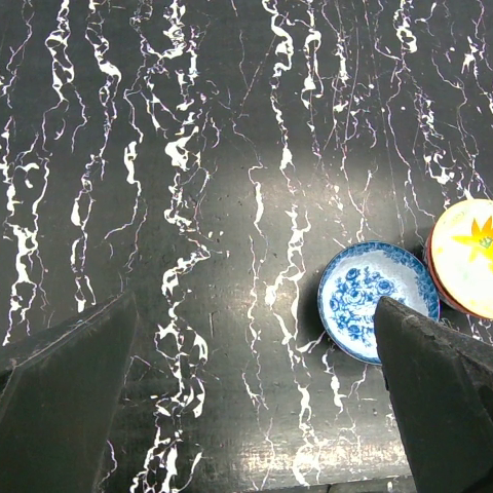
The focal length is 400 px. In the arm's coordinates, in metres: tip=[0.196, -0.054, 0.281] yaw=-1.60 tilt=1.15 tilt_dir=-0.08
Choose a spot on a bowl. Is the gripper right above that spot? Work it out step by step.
Bowl: at (370, 271)
Going straight down, the gripper lands at: (230, 340)
Gap right in the image ≈ 0.144 m
Gap up in the image ≈ 0.071 m
Image right, in the arm's axes = (cos(yaw), sin(yaw)) = (cos(-1.60), sin(-1.60)) = (-0.029, -1.000)
Image up, in the arm's axes = (-sin(yaw), cos(yaw)) = (1.000, -0.029)
Move = gap right × image right + gap up × image up = 0.144 × (-0.029, -1.000) + 0.071 × (1.000, -0.029) = (0.067, -0.146) m
Target = tip + move = (0.196, -0.054) + (0.067, -0.146) = (0.263, -0.200) m
Distance to move = √(0.067² + (-0.146)²) = 0.161 m
Lined up (within 0.02 m)? 0.161 ≥ 0.02, so no
